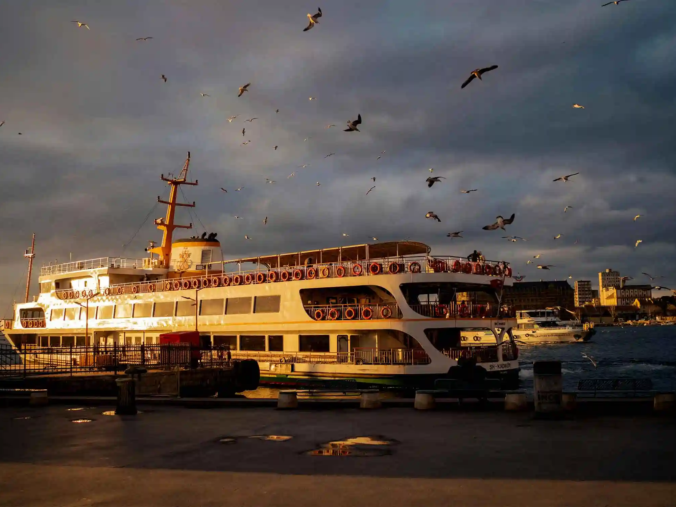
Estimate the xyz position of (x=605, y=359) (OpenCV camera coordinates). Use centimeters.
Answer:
(3068, 1215, 7088)

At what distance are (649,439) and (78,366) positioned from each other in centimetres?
2563

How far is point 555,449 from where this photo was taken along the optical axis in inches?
472

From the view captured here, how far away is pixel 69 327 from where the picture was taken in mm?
48633

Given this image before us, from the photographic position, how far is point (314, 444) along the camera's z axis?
1317 centimetres

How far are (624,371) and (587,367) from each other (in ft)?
11.7

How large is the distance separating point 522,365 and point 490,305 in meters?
31.6

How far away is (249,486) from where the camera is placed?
30.9 feet

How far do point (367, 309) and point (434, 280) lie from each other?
370 centimetres

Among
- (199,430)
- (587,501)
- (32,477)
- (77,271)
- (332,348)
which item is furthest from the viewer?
(77,271)

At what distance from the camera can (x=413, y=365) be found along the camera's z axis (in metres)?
29.7

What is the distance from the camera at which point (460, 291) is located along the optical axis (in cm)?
3611

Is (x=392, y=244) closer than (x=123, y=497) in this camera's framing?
No

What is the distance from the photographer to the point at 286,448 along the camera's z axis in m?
12.7

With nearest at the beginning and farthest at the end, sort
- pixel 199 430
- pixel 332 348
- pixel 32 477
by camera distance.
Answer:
pixel 32 477 < pixel 199 430 < pixel 332 348

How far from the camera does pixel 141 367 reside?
2658 cm

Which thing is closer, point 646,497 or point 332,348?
point 646,497

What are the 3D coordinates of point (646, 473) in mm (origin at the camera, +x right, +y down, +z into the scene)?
(4956, 3534, 9939)

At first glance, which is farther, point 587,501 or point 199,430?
point 199,430

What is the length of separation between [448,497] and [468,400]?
488 inches

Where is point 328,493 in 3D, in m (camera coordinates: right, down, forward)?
(-0.14, 3.50, 8.93)

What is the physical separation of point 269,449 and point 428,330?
65.2ft

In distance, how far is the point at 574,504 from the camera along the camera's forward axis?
821 cm
